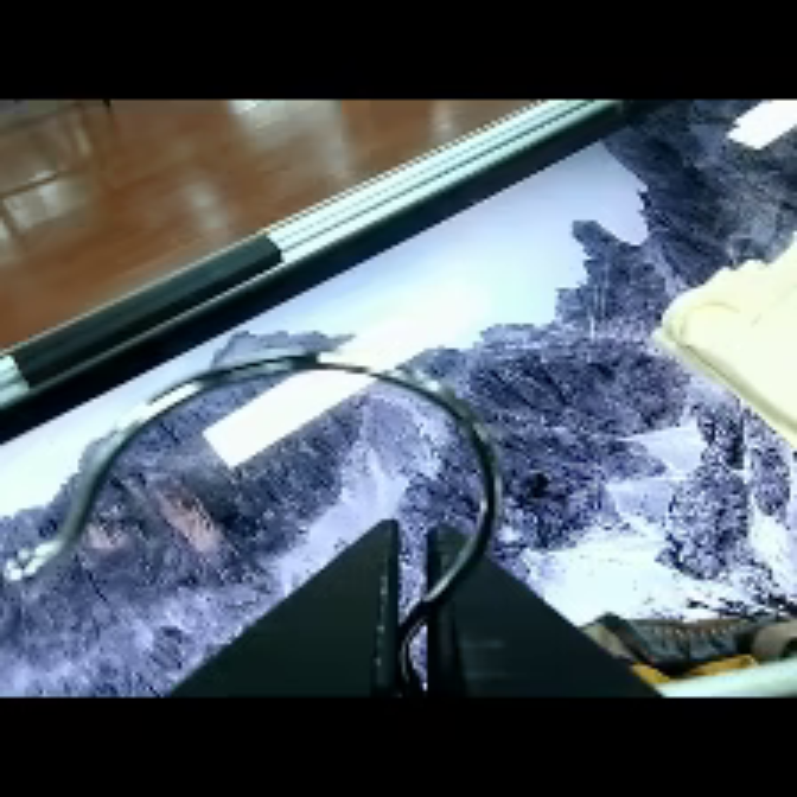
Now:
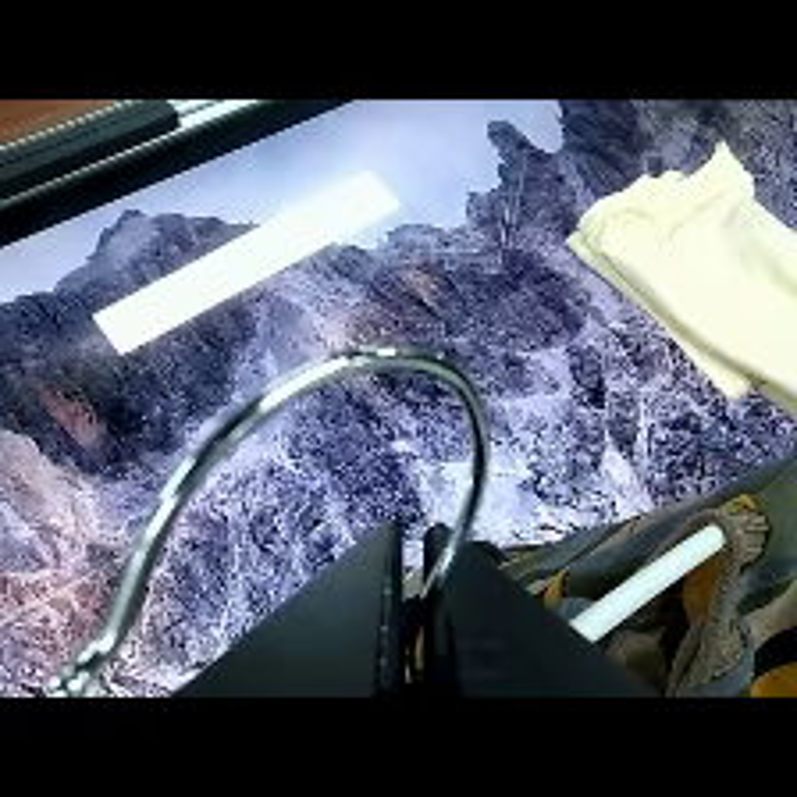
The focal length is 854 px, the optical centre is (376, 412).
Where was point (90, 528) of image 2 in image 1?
[209, 631]
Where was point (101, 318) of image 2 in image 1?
[214, 431]
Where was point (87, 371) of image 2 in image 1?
[203, 481]
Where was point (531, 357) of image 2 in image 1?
[634, 442]
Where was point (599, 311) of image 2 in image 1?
[699, 392]
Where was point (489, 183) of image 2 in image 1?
[577, 278]
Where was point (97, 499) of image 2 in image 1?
[215, 603]
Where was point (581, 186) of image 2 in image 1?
[671, 273]
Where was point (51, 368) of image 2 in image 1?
[171, 479]
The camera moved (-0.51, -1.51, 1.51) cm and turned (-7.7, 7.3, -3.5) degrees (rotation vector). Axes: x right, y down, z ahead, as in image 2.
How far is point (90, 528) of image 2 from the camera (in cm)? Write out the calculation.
Match in image 1: (209, 631)
Lens distortion: small
Corrected for the turn = (209, 631) rotated by (7.7, -7.3, 3.5) degrees = (88, 503)
Shift in y = 503 - 528 = -25 px
Pixels from centre = 503 - 412 = 91 px
Depth = (focal length * move down - pixels from centre * move ahead) / shift = (854 * (-1.51) - 91 * 1.51) / (-25) = (-1289.54 - 137.41) / (-25) = -1426.95 / (-25) = 57.1 cm
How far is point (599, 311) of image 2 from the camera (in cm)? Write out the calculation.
Match in image 1: (699, 392)
Lens distortion: small
Corrected for the turn = (699, 392) rotated by (7.7, -7.3, 3.5) degrees = (586, 295)
Shift in y = 295 - 311 = -16 px
Pixels from centre = 295 - 412 = -117 px
Depth = (focal length * move down - pixels from centre * move ahead) / shift = (854 * (-1.51) - (-117) * 1.51) / (-16) = (-1289.54 - (-176.67)) / (-16) = -1112.87 / (-16) = 69.6 cm
